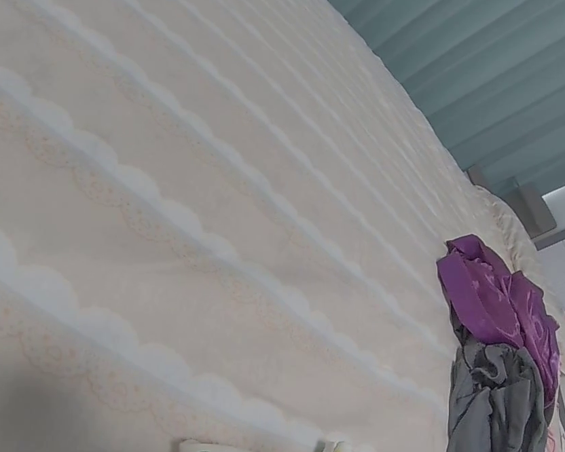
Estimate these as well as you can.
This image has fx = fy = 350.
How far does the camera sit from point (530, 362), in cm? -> 32.6 centimeters.
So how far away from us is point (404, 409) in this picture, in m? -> 0.248 meters.
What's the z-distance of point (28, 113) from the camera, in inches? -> 5.9 inches.
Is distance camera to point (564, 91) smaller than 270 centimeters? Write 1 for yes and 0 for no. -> 1
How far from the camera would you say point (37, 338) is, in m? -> 0.106 meters.
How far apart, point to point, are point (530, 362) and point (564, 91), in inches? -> 61.7 inches.
